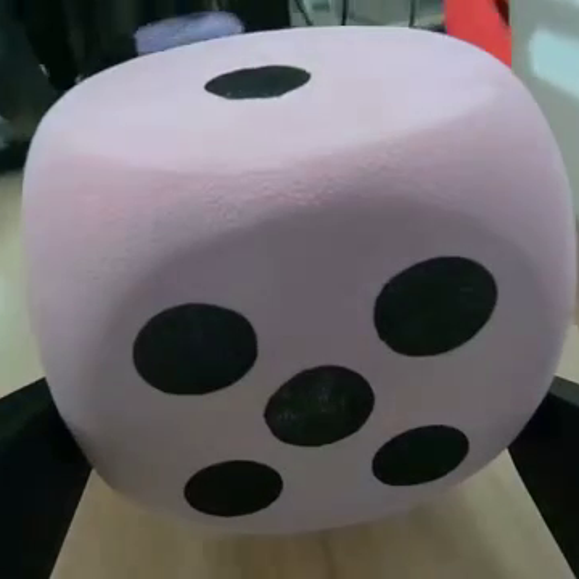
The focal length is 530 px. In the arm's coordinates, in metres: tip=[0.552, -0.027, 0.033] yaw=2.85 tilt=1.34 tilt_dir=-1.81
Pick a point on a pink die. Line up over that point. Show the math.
Pink die: at (301, 275)
Spot straight below the gripper: (305, 380)
Offset right in the image ≈ 0.004 m
Offset up in the image ≈ -0.028 m (measured in the arm's xy plane; from this camera angle, the point appears above the landing spot)
Image right, in the arm's axes = (cos(yaw), sin(yaw)) = (cos(2.85), sin(2.85)) = (-0.958, 0.287)
Image up, in the arm's axes = (-sin(yaw), cos(yaw)) = (-0.287, -0.958)
Move = offset right × image right + offset up × image up = 0.004 × (-0.958, 0.287) + (-0.028) × (-0.287, -0.958) = (0.004, 0.028) m
New position = tip + move = (0.552, -0.027) + (0.004, 0.028) = (0.556, 0.001) m
Distance to move = √(0.004² + 0.028²) = 0.028 m
Lined up before moving (within 0.02 m)? 0.028 ≥ 0.02, so no
